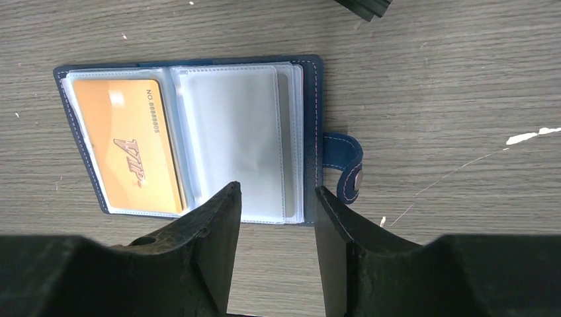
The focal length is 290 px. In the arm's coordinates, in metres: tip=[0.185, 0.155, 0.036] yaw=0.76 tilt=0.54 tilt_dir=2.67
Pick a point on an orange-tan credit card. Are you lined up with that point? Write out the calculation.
Orange-tan credit card: at (120, 104)
Going straight down, the gripper lands at: (283, 177)
Error right in the picture ≈ -0.094 m
Error up in the picture ≈ 0.040 m
Picture right, in the arm's axes = (cos(yaw), sin(yaw)) = (cos(0.76), sin(0.76)) = (0.725, 0.689)
Picture up, in the arm's axes = (-sin(yaw), cos(yaw)) = (-0.689, 0.725)
Move = error right * picture right + error up * picture up = -0.094 * (0.725, 0.689) + 0.040 * (-0.689, 0.725) = (-0.096, -0.036) m
Target = tip + move = (0.185, 0.155) + (-0.096, -0.036) = (0.089, 0.119) m
Distance to move = sqrt((-0.096)^2 + (-0.036)^2) = 0.103 m
Lined up (within 0.02 m)? 0.103 >= 0.02, so no
